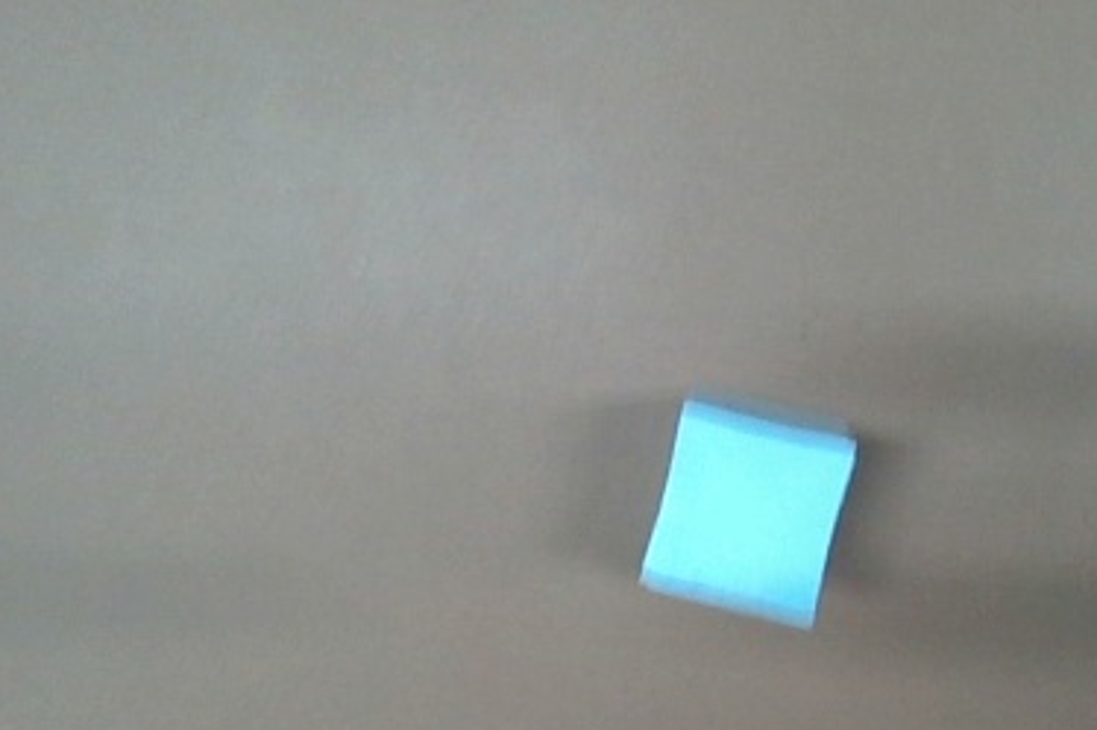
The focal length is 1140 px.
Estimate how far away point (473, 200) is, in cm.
41.3
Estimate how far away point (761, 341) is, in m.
0.42
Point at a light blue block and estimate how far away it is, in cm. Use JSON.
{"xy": [755, 482], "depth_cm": 36.8}
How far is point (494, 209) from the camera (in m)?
0.41
